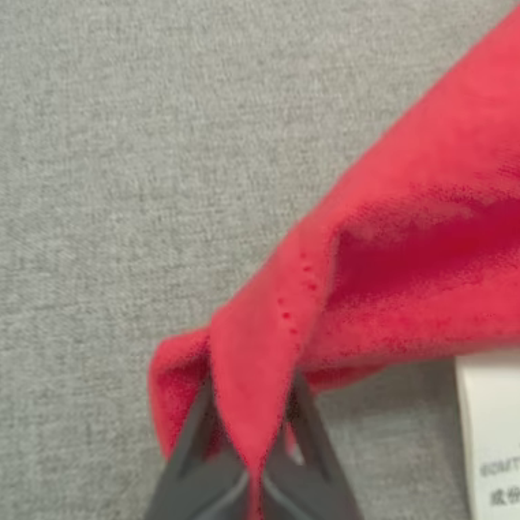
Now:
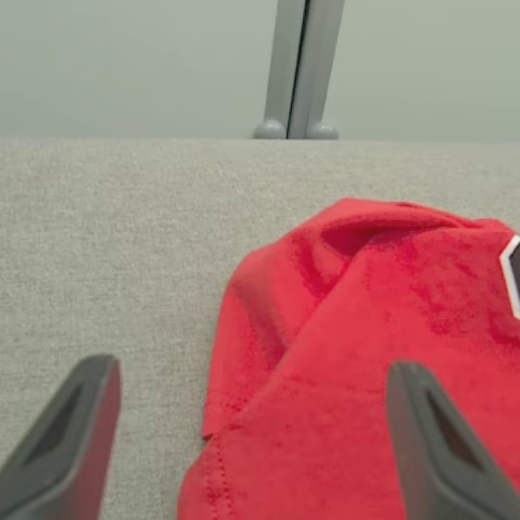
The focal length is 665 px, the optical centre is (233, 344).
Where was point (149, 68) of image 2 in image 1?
out of view
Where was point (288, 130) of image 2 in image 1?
out of view
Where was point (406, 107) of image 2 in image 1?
out of view
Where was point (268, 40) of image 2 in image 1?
out of view
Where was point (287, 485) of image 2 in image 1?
out of view
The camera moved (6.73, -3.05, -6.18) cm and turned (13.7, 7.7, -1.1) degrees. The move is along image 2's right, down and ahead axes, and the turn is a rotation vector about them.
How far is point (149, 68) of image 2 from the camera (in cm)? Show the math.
Match in image 1: out of view, so can't triangulate
Estimated depth: about 73.6 cm
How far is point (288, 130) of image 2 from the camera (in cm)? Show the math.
Match in image 1: out of view, so can't triangulate
Estimated depth: about 82.1 cm
